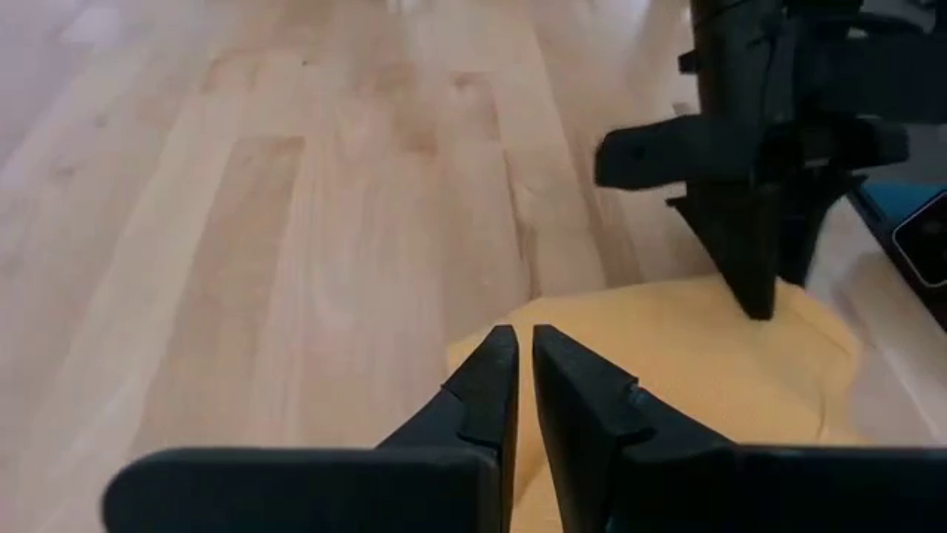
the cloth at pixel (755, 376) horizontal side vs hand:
right
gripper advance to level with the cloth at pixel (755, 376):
9.1 centimetres
